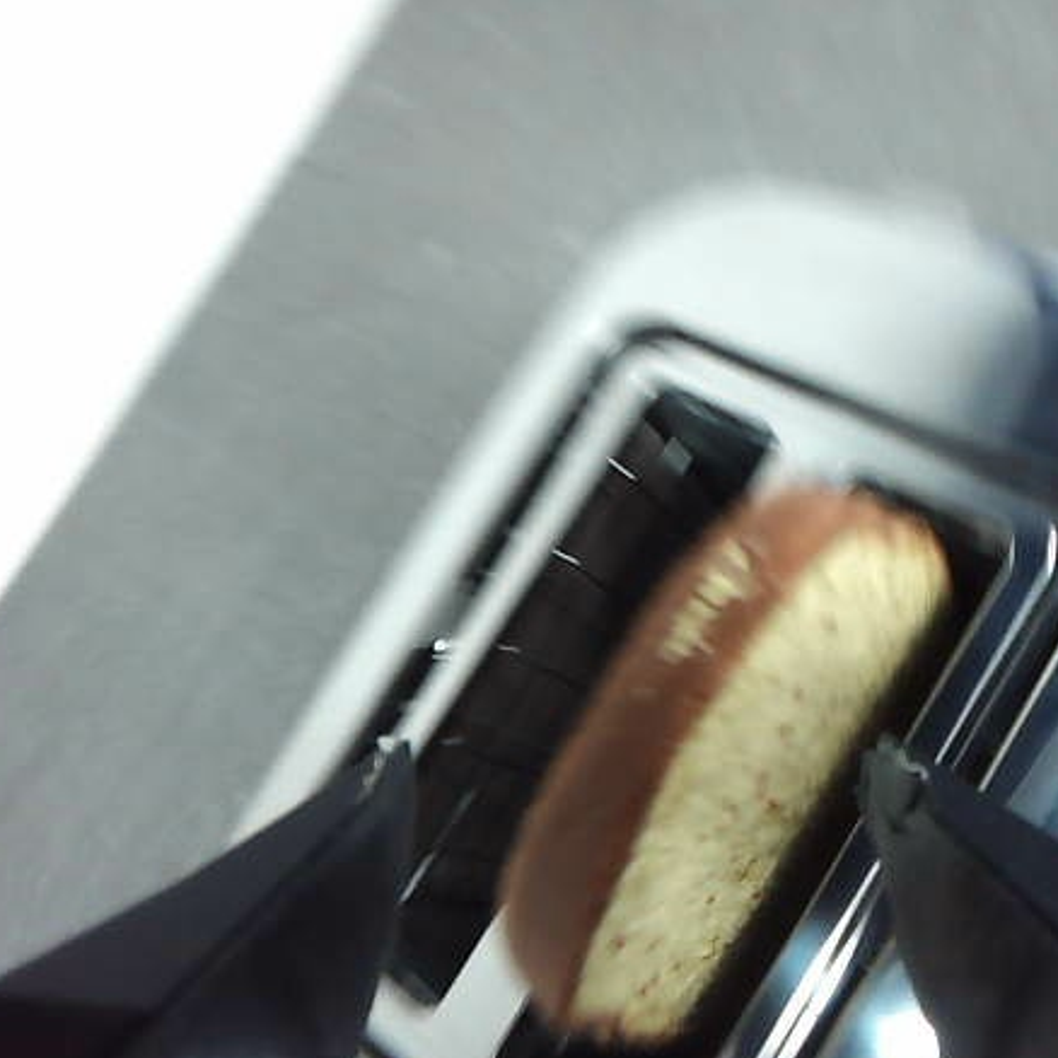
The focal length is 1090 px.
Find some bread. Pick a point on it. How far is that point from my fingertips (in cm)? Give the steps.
Where the fingertips would meet: pixel (643, 776), depth ≈ 13.3 cm
Bread: pixel (730, 708), depth ≈ 17.4 cm
Forward = object depth − fingertip depth = 17.4 − 13.3 = 4.1 cm
Right of the fingertips ≈ 1.4 cm
Down from the fingertips ≈ -0.2 cm
Straight-line distance = √(forward² + right² + down²) = √(4.1² + 1.4² + (-0.2)²) = 4.3 cm
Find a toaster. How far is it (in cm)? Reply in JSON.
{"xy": [766, 334], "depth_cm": 24.1}
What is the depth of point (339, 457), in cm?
50.6
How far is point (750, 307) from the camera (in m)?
0.244
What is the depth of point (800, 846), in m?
0.210
